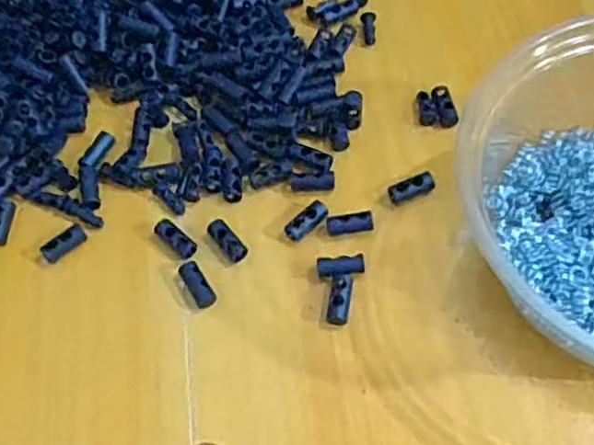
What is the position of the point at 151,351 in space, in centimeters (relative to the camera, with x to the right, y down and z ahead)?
(-5.4, 4.8, 25.5)

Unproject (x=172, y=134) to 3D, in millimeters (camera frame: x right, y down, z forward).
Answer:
(-55, -39, 302)

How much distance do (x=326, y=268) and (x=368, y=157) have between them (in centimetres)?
5.8

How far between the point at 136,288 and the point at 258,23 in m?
0.137

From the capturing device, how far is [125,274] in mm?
272

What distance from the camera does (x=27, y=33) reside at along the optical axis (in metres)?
0.315

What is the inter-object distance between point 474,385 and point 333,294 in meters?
0.059

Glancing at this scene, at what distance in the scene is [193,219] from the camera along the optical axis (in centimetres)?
28.1

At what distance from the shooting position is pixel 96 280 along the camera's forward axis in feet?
0.888

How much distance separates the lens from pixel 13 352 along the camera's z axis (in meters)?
0.257

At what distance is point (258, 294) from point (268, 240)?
2.3 cm

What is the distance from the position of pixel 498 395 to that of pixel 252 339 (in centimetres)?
9.0

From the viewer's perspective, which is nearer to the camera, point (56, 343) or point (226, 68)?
point (56, 343)

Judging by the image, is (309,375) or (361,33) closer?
(309,375)

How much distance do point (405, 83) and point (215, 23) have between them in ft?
0.303

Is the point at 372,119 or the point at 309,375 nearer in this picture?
the point at 309,375

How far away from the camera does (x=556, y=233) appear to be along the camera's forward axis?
9.62 inches

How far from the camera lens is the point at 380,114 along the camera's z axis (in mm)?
301

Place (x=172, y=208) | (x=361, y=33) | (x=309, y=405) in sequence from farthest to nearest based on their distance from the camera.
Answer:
1. (x=361, y=33)
2. (x=172, y=208)
3. (x=309, y=405)

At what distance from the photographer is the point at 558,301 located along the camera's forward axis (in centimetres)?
22.9

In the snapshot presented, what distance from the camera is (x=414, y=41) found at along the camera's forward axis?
12.67 inches

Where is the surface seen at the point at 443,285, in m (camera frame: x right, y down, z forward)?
(0.056, 0.024, 0.261)

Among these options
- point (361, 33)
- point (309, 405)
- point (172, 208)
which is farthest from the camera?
point (361, 33)
